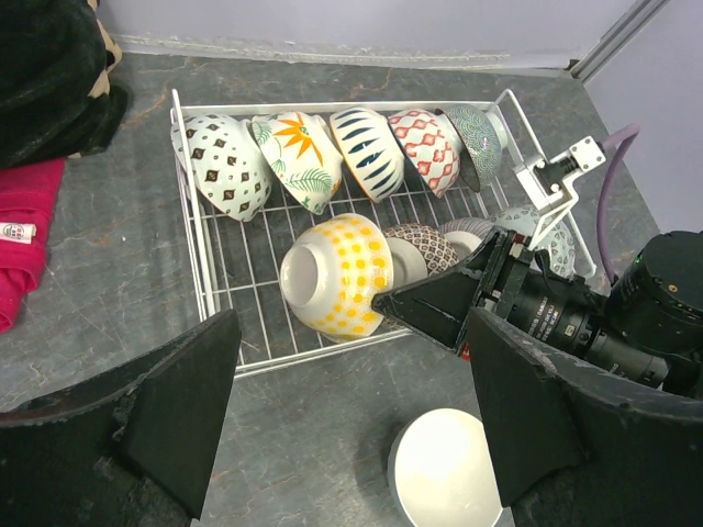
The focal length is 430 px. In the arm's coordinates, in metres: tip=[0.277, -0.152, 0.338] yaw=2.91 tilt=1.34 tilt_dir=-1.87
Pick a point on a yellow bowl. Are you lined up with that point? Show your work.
Yellow bowl: at (335, 268)
Where the gripper would land if lowered straight down: (259, 418)
Gap right in the picture ≈ 0.038 m
Gap up in the picture ≈ 0.102 m
Picture right, in the arm's axes = (cos(yaw), sin(yaw)) = (cos(2.91), sin(2.91)) = (-0.973, 0.230)
Picture up, in the arm's axes = (-sin(yaw), cos(yaw)) = (-0.230, -0.973)
Move = gap right * picture right + gap up * picture up = 0.038 * (-0.973, 0.230) + 0.102 * (-0.230, -0.973) = (-0.060, -0.091) m
New position = tip + move = (0.277, -0.152) + (-0.060, -0.091) = (0.217, -0.243) m
Length of the move = sqrt((-0.060)^2 + (-0.091)^2) = 0.109 m
Lined up (within 0.02 m)? 0.109 >= 0.02, so no
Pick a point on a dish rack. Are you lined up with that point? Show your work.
Dish rack: at (235, 257)
Where the gripper would land if lowered straight down: (259, 418)
Gap right in the picture ≈ -0.044 m
Gap up in the picture ≈ 0.172 m
Picture right, in the arm's axes = (cos(yaw), sin(yaw)) = (cos(2.91), sin(2.91)) = (-0.973, 0.230)
Picture up, in the arm's axes = (-sin(yaw), cos(yaw)) = (-0.230, -0.973)
Move = gap right * picture right + gap up * picture up = -0.044 * (-0.973, 0.230) + 0.172 * (-0.230, -0.973) = (0.003, -0.177) m
New position = tip + move = (0.277, -0.152) + (0.003, -0.177) = (0.280, -0.329) m
Length of the move = sqrt(0.003^2 + (-0.177)^2) = 0.177 m
Lined up (within 0.02 m)? 0.177 >= 0.02, so no
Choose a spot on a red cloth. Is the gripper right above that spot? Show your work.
Red cloth: at (28, 187)
Where the gripper would land if lowered straight down: (259, 418)
Gap right in the picture ≈ -0.255 m
Gap up in the picture ≈ 0.213 m
Picture right, in the arm's axes = (cos(yaw), sin(yaw)) = (cos(2.91), sin(2.91)) = (-0.973, 0.230)
Picture up, in the arm's axes = (-sin(yaw), cos(yaw)) = (-0.230, -0.973)
Move = gap right * picture right + gap up * picture up = -0.255 * (-0.973, 0.230) + 0.213 * (-0.230, -0.973) = (0.199, -0.266) m
New position = tip + move = (0.277, -0.152) + (0.199, -0.266) = (0.476, -0.418) m
Length of the move = sqrt(0.199^2 + (-0.266)^2) = 0.332 m
Lined up (within 0.02 m)? 0.332 >= 0.02, so no
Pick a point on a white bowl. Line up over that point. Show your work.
White bowl: at (371, 153)
Where the gripper would land if lowered straight down: (259, 418)
Gap right in the picture ≈ 0.077 m
Gap up in the picture ≈ 0.245 m
Picture right, in the arm's axes = (cos(yaw), sin(yaw)) = (cos(2.91), sin(2.91)) = (-0.973, 0.230)
Picture up, in the arm's axes = (-sin(yaw), cos(yaw)) = (-0.230, -0.973)
Move = gap right * picture right + gap up * picture up = 0.077 * (-0.973, 0.230) + 0.245 * (-0.230, -0.973) = (-0.131, -0.221) m
New position = tip + move = (0.277, -0.152) + (-0.131, -0.221) = (0.146, -0.373) m
Length of the move = sqrt((-0.131)^2 + (-0.221)^2) = 0.257 m
Already lined up (within 0.02 m)? 0.257 >= 0.02, so no
